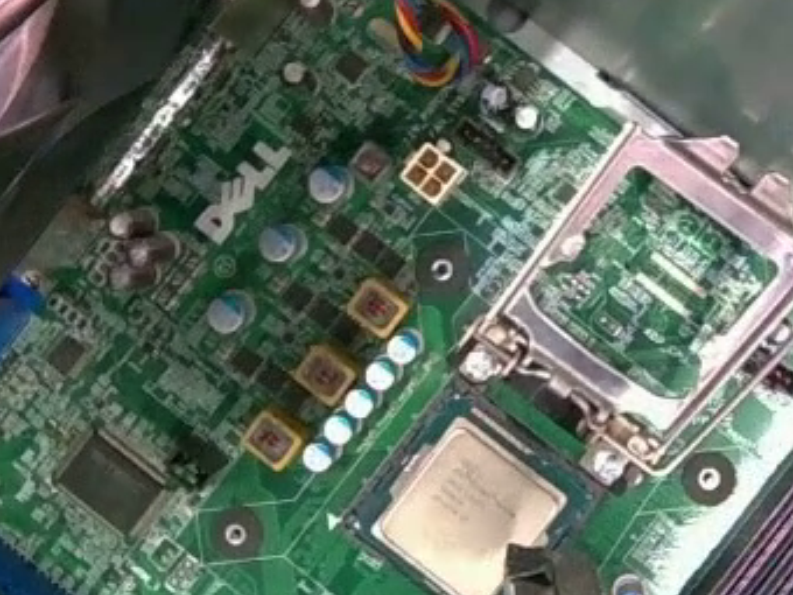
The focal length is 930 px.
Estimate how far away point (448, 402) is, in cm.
20.4
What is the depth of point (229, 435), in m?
0.207
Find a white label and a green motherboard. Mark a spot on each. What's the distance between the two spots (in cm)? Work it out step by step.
White label: at (250, 178), depth: about 20.7 cm
Green motherboard: at (234, 444), depth: about 20.7 cm
Offset across the image: about 6.0 cm
Depth offset = 20.7 - 20.7 = 0.0 cm
Straight-line distance = sqrt(offset across the image^2 + depth offset^2) = sqrt(6.0^2 + 0.0^2) = 6.0 cm
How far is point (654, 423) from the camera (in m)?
0.200
